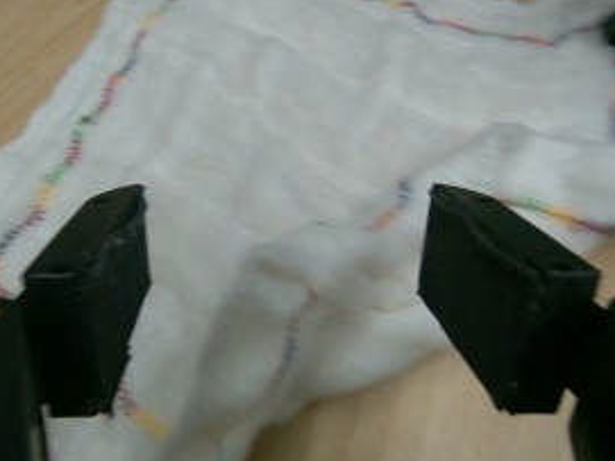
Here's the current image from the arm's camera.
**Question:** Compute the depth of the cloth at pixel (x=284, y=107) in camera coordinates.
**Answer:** Approx. 21.2 centimetres

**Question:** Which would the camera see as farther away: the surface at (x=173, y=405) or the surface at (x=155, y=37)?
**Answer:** The surface at (x=155, y=37)

